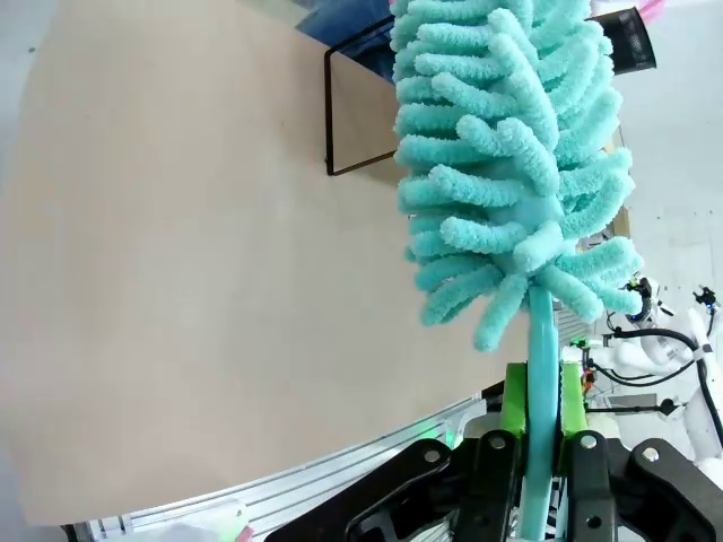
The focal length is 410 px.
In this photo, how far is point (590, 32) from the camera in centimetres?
11.8

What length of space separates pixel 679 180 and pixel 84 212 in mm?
3226

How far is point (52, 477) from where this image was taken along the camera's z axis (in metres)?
0.24

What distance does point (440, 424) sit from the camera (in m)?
0.84

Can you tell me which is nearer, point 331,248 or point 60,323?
point 60,323

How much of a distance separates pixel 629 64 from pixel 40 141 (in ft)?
2.19

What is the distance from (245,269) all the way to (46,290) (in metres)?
0.24

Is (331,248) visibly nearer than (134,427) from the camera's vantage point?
No

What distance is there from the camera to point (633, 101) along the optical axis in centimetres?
234.1

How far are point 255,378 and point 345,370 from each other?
0.608 feet

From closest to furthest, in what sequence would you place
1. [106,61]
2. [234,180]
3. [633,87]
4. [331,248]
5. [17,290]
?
[17,290]
[106,61]
[234,180]
[331,248]
[633,87]

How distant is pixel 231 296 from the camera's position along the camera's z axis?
0.44m

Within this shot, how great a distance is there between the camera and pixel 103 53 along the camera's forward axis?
300 mm

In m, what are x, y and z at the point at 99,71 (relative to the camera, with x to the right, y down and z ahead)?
(-0.268, -0.218, 0.300)

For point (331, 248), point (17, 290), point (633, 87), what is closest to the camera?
point (17, 290)

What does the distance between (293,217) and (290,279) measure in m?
0.09

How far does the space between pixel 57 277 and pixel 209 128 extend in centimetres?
24.9

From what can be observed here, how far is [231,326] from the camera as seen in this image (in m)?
0.44

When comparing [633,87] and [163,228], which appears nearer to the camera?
[163,228]

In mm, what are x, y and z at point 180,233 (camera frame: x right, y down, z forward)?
(-196, -60, 388)

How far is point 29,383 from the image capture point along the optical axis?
0.781 ft

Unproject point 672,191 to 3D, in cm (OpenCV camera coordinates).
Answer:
(217.4, -71.8, 230.5)

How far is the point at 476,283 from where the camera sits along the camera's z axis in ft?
0.43
